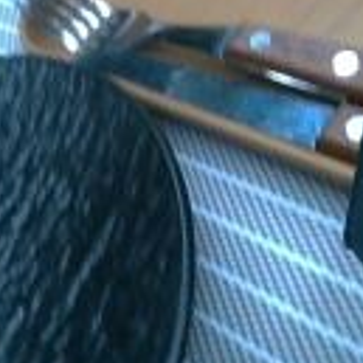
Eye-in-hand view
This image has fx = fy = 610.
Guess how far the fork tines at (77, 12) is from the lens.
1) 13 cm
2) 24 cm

2)

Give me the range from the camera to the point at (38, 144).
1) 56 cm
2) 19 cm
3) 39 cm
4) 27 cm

2)

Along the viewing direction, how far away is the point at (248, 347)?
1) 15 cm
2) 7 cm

1)

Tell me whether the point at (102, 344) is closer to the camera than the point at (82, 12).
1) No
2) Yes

2)

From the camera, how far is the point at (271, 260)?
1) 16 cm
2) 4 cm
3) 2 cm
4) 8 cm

1)

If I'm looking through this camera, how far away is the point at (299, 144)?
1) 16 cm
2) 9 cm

1)

